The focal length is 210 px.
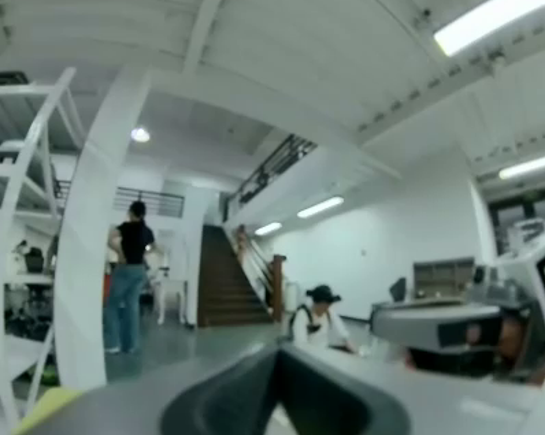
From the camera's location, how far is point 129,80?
3.954 feet

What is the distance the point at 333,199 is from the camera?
11.688 feet

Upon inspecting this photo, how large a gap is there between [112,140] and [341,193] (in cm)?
387.0

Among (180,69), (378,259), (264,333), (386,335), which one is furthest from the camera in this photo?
(378,259)

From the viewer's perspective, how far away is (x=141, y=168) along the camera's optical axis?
233.79 inches

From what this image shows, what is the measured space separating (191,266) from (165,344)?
4.127 feet

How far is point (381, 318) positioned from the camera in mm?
142

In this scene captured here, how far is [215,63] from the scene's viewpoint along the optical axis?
1573mm

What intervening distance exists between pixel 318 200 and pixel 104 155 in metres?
4.00

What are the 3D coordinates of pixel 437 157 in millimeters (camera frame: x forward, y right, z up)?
(2494, 2362, 919)

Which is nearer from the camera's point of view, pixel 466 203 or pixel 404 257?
pixel 466 203

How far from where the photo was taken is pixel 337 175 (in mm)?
3135

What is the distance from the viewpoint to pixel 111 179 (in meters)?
1.10

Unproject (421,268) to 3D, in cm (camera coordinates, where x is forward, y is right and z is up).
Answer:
(239.8, 203.6, -66.1)

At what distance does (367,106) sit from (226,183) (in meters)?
6.05

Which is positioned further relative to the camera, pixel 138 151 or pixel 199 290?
pixel 138 151

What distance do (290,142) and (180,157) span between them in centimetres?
398.0

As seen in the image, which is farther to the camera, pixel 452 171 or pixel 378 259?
pixel 378 259

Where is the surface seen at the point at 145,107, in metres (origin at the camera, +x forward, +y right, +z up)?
(4.532, -3.172, 2.859)

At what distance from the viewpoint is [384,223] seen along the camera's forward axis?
10.192 feet

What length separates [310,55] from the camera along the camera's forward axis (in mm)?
1501

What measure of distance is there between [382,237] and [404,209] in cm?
55.4

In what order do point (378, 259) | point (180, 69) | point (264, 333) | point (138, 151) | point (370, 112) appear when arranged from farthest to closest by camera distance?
point (138, 151) → point (378, 259) → point (264, 333) → point (370, 112) → point (180, 69)
